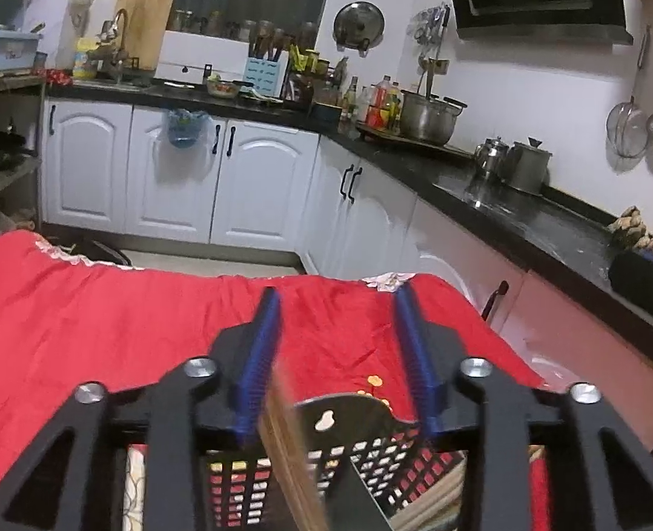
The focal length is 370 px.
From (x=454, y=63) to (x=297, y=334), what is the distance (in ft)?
5.374

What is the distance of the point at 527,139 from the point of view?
115.7 centimetres

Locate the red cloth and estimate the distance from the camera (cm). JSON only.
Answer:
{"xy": [89, 339], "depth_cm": 35.4}

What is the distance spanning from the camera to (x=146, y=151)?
4.526 ft

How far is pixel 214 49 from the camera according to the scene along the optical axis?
171.1 cm

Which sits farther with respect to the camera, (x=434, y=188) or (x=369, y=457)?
(x=434, y=188)

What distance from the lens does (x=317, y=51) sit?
185.9 centimetres

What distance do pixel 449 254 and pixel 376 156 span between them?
430 millimetres

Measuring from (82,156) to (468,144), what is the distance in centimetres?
167.5

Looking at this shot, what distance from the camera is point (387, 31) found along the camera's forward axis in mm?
1872

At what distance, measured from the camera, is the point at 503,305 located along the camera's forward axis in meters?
0.602

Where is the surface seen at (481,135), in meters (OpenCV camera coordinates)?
(0.649, -0.525, 1.392)

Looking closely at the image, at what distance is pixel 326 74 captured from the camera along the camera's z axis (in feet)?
6.130

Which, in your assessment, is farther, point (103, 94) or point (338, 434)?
point (103, 94)

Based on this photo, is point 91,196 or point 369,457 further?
point 91,196

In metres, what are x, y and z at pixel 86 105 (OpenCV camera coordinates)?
(-1.002, -0.617, 1.206)

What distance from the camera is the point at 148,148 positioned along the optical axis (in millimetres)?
1376

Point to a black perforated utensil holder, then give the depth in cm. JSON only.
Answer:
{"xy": [363, 459], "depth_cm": 22.9}

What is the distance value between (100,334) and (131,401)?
367 mm
